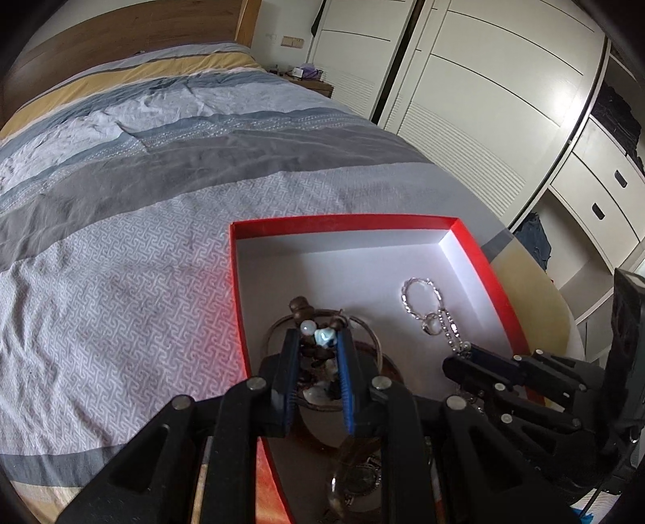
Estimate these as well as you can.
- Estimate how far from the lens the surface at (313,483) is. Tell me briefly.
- Roughly 9.8 centimeters.
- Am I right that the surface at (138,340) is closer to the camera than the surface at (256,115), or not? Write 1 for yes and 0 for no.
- 1
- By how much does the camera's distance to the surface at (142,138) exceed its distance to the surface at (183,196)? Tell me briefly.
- Close to 6.9 centimeters.
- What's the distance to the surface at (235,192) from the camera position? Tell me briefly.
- 21.5 centimeters, roughly.
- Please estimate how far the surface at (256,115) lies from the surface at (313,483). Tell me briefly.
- Estimated: 51.5 centimeters.
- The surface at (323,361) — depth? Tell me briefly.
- Depth: 12.1 centimeters.
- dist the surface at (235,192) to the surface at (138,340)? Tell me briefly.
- Just about 15.6 centimeters.
